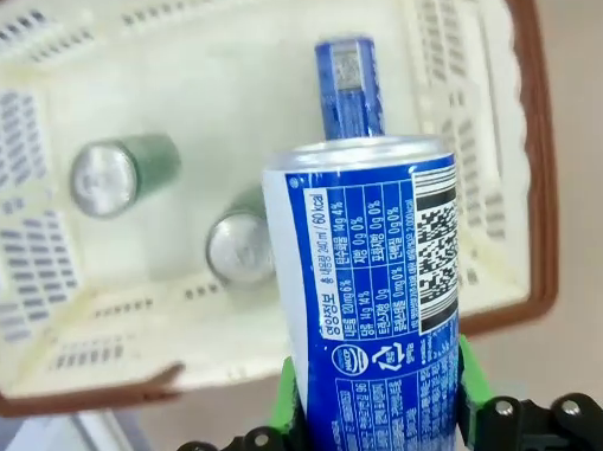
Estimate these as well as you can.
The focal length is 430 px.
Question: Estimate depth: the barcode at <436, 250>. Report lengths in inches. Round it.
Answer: Roughly 4 in

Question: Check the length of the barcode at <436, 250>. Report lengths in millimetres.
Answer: Roughly 40 mm

